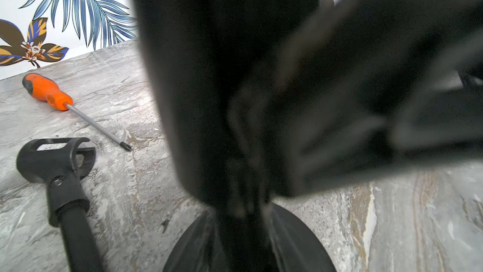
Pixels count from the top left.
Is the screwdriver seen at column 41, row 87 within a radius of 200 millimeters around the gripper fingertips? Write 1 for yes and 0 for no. 0
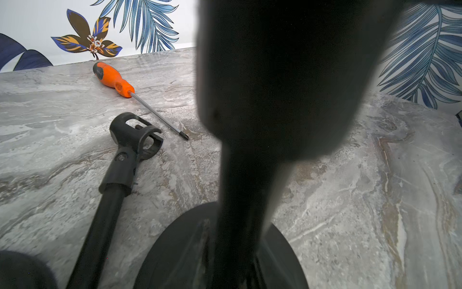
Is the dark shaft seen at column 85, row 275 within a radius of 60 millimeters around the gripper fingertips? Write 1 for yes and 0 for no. 0
